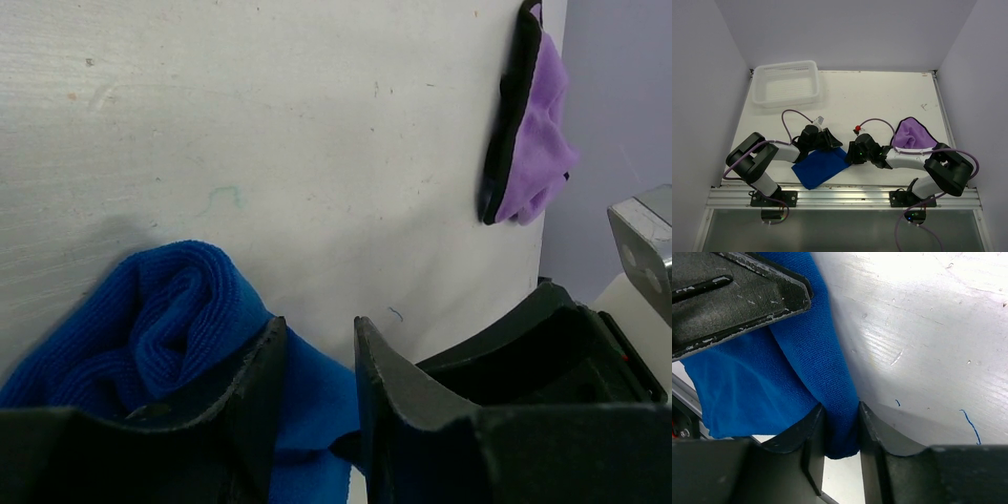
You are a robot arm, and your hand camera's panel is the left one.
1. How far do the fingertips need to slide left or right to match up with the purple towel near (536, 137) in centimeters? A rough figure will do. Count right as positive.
18
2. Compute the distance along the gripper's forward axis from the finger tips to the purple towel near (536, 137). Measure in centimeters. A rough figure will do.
23
